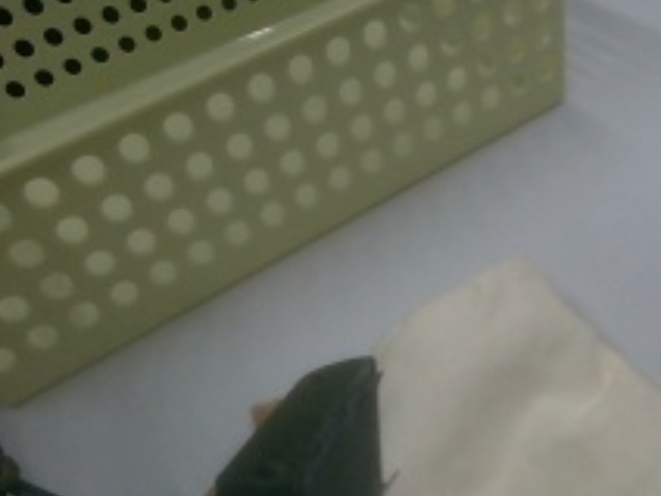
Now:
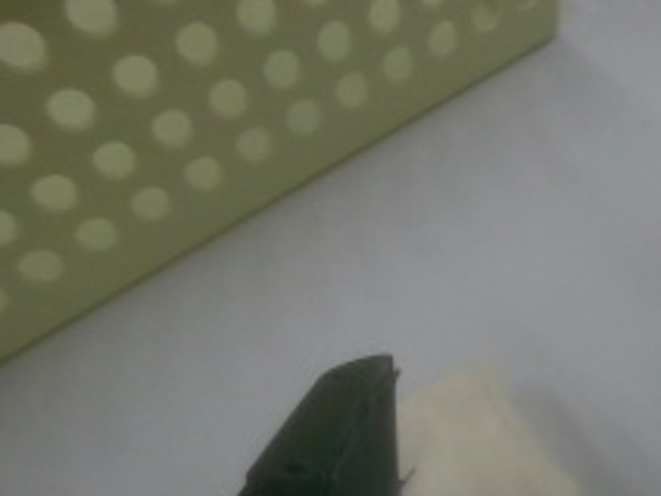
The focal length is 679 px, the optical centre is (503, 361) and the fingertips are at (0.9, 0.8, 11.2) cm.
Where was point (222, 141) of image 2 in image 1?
[287, 191]
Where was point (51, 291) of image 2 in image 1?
[173, 289]
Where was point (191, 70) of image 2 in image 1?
[271, 143]
